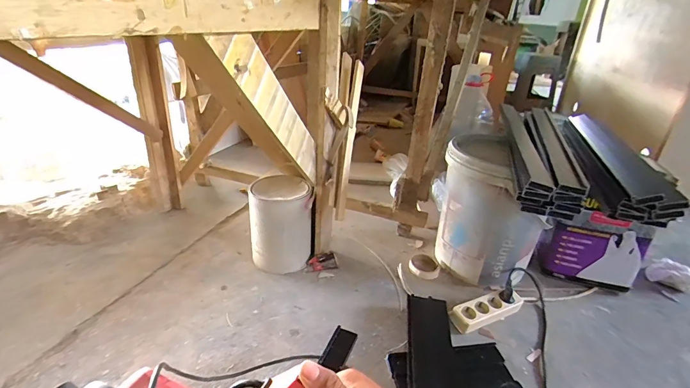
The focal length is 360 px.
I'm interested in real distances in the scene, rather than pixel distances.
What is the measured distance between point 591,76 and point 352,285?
2214mm

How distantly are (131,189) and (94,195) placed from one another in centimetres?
10.7

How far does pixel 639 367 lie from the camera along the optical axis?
0.81 meters

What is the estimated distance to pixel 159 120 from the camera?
114.5 cm

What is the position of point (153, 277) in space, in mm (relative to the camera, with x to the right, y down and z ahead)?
(-512, 224, 969)

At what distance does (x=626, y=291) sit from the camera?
1.01 meters

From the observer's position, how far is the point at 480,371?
2.489 ft

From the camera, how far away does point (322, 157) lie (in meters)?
0.94

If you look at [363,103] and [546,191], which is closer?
[546,191]

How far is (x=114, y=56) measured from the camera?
1.56 m

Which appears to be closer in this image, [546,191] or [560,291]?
[546,191]

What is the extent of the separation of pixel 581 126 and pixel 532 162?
0.47 meters

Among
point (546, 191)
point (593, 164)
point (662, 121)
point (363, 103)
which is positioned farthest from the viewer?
point (363, 103)

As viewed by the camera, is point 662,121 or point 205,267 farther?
point 662,121

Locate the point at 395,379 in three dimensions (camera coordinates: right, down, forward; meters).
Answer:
(0.104, 0.380, 0.741)

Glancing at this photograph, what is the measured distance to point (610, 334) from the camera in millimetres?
893

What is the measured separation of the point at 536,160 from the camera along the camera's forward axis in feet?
2.46

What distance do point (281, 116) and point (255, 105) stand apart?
9.8 centimetres

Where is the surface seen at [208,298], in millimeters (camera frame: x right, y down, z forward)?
(-345, 263, 914)

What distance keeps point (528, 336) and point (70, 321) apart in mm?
1070

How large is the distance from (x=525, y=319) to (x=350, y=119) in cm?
66.6

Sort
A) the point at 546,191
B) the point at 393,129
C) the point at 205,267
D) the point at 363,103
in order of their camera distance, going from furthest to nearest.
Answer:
the point at 363,103
the point at 393,129
the point at 205,267
the point at 546,191

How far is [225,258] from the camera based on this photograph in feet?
3.41
